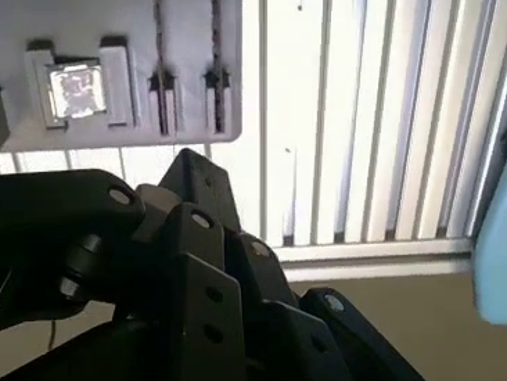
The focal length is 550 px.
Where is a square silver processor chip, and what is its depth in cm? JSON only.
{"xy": [75, 82], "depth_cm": 35.1}
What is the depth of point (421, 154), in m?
0.39
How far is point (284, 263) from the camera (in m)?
0.45
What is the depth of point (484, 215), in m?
0.42
